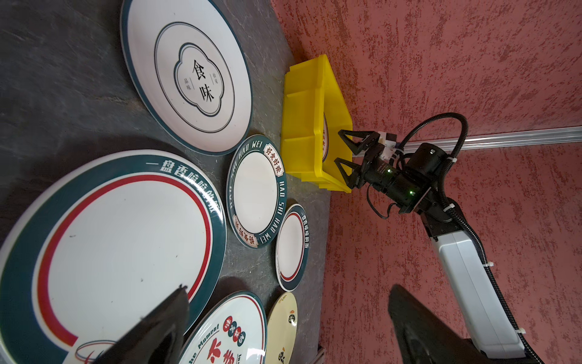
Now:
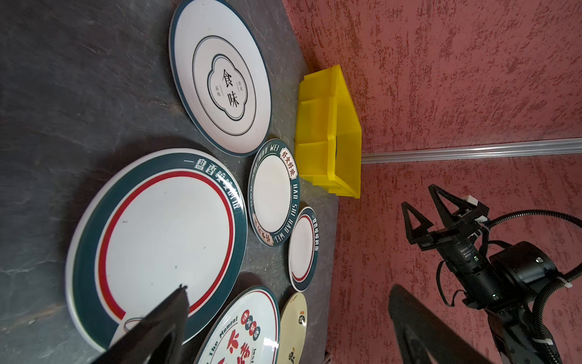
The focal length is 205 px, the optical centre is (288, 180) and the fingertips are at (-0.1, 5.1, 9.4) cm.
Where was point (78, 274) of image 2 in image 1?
[4, 301]
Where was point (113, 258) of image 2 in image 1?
[57, 278]
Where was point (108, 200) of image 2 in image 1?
[46, 212]
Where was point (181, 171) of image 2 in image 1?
[143, 175]
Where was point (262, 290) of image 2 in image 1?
[245, 295]
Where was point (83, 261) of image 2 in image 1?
[12, 284]
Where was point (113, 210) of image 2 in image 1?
[56, 224]
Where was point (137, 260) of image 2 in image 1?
[91, 277]
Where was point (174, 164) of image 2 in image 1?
[133, 168]
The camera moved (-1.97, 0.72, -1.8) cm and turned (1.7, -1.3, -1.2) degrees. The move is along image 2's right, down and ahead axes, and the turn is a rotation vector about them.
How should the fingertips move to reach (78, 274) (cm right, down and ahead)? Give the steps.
In image 1: (4, 301)
Lens distortion: small
With the camera's turn undone = (4, 301) rotated by (-1.7, 1.3, 1.2) degrees = (10, 300)
Parallax in x = 10 - 78 = -68 px
Pixels from centre = 10 - 288 = -278 px
Depth = (focal length * move right - pixels from centre * move ahead) / parallax = (205 * (-1.97) - (-278) * (-1.8)) / (-68) = (-403.85 - 500.4) / (-68) = -904.25 / (-68) = 13.3 cm
Right of the camera ~ -13.7 cm
Down from the camera ~ 5.7 cm
From the fingertips = (right, down, depth) - fingertips = (-13.7, 5.7, 13.3) - (-0.1, 5.1, 9.4) = (-13.6, 0.6, 3.9) cm
If I closed now, would that point be between the fingertips? no
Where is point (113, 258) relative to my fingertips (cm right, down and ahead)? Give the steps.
In image 1: (57, 278)
Lens distortion: small
With the camera's turn undone = (57, 278) rotated by (-1.7, 1.3, 1.2) degrees = (62, 278)
Parallax in x = 62 - 113 = -51 px
Pixels from centre = 62 - 288 = -226 px
Depth = (focal length * move right - pixels from centre * move ahead) / parallax = (205 * (-1.97) - (-226) * (-1.8)) / (-51) = (-403.85 - 406.8) / (-51) = -810.65 / (-51) = 15.9 cm
Right of the camera ~ -13.6 cm
Down from the camera ~ 5.6 cm
From the fingertips = (right, down, depth) - fingertips = (-13.6, 5.6, 15.9) - (-0.1, 5.1, 9.4) = (-13.5, 0.5, 6.5) cm
If I closed now, would that point be between the fingertips? no
